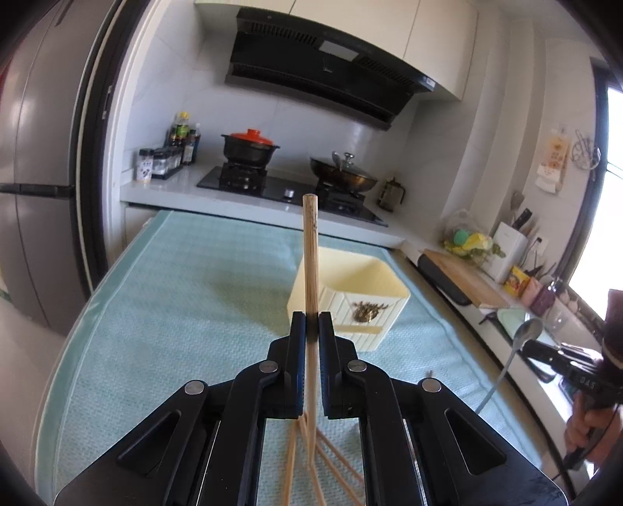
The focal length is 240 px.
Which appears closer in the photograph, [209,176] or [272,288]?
[272,288]

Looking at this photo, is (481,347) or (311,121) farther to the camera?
(311,121)

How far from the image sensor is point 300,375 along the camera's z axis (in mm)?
76

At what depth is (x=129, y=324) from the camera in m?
0.279

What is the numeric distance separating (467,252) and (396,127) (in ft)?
2.750

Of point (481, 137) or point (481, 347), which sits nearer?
point (481, 347)

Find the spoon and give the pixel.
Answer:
(522,338)

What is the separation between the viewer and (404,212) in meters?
1.231

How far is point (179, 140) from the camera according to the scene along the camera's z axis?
0.890 m

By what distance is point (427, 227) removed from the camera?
106.4 cm

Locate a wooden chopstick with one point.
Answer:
[311, 253]

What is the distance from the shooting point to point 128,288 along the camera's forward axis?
0.338 m

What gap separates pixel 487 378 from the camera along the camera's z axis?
0.387 meters

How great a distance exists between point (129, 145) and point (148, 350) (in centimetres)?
65.5

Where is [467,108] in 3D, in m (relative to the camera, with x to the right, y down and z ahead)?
(0.755, -0.720, 0.801)

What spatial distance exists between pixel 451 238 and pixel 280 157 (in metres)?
0.943

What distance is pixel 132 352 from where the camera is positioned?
0.247 meters

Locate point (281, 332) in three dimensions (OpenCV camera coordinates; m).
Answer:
(-0.047, 0.124, 0.382)

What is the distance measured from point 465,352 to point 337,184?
30.46 inches
